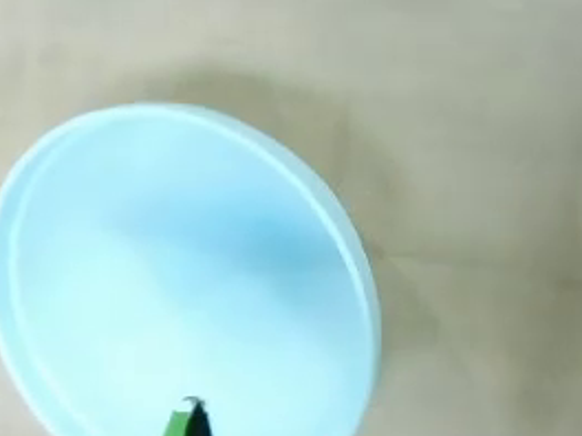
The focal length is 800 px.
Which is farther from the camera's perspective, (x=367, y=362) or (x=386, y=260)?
(x=386, y=260)

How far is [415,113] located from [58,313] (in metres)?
0.115

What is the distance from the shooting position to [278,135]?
23.3 cm

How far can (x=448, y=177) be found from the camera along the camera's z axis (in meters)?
0.218

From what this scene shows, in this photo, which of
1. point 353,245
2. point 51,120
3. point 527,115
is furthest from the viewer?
point 51,120

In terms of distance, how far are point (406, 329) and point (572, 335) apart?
0.163 feet

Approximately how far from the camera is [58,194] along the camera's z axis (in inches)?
8.25

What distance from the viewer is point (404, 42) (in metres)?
0.212

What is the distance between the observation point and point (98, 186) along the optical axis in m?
0.208

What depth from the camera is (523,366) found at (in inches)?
8.87

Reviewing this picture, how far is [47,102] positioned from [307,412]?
0.443 feet

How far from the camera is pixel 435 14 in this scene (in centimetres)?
20.6

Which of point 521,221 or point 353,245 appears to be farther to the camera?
point 521,221

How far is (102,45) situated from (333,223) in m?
0.111

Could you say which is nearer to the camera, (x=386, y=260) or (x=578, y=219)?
(x=578, y=219)

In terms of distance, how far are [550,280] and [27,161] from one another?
0.145m

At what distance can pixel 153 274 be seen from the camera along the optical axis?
21.5cm

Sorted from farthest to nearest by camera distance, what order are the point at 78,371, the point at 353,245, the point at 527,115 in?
the point at 78,371 → the point at 527,115 → the point at 353,245

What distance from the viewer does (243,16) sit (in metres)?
0.226

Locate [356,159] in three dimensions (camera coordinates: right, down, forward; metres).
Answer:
(0.018, -0.017, 0.227)

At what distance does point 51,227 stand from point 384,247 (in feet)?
0.311

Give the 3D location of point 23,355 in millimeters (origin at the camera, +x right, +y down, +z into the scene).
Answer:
(-79, 40, 224)

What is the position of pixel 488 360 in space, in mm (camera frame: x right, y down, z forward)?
(58, 42, 230)
